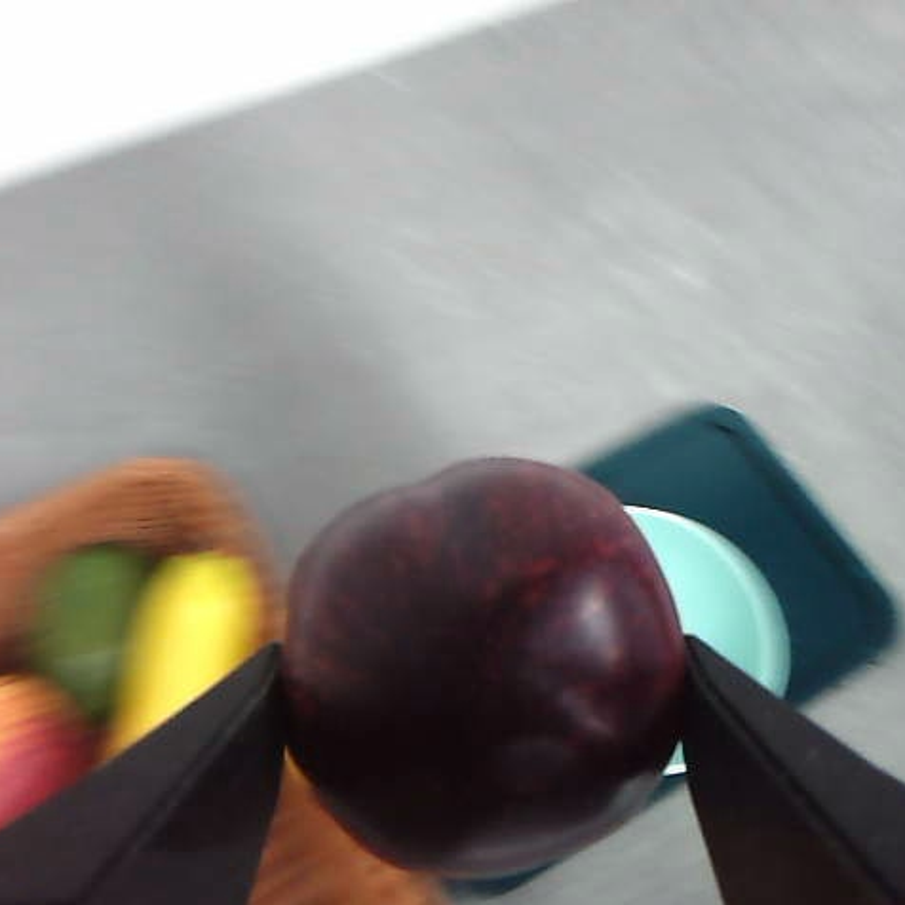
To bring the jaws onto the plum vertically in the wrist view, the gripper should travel 1.5 cm up.
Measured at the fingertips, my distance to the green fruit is 29.9 cm.
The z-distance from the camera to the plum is 9.8 cm.
